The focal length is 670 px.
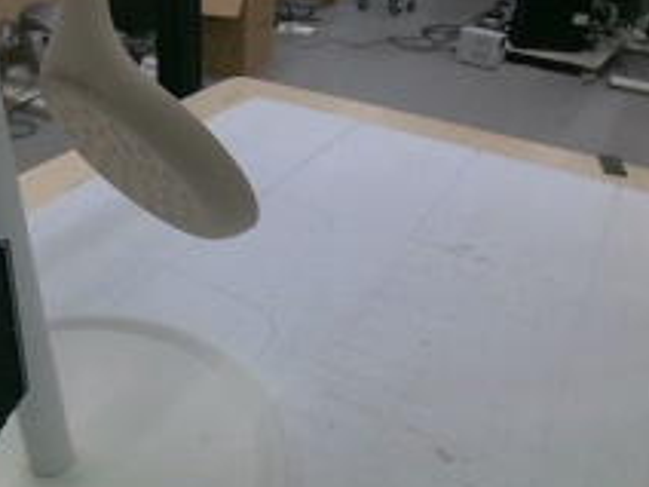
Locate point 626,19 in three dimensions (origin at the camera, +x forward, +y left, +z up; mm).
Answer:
(3590, -1575, 1176)

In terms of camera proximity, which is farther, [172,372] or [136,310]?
[136,310]

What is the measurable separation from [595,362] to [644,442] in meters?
0.059

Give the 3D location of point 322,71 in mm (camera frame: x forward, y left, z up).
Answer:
(2866, 13, 740)

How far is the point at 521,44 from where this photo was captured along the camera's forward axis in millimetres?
3234

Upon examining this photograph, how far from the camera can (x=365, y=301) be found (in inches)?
16.91

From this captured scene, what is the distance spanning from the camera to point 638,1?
3527 millimetres

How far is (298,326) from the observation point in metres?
0.401

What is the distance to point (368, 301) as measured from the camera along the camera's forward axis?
16.93 inches

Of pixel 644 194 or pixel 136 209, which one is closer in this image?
pixel 136 209

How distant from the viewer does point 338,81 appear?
277.5cm

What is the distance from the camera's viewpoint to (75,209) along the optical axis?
1.622 ft

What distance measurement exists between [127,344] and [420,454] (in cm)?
16.5

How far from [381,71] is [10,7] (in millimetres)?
1623

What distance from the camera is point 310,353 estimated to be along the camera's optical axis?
382mm

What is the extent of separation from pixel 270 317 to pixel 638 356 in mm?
219

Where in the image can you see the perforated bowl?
(151, 148)

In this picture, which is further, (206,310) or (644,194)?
(644,194)
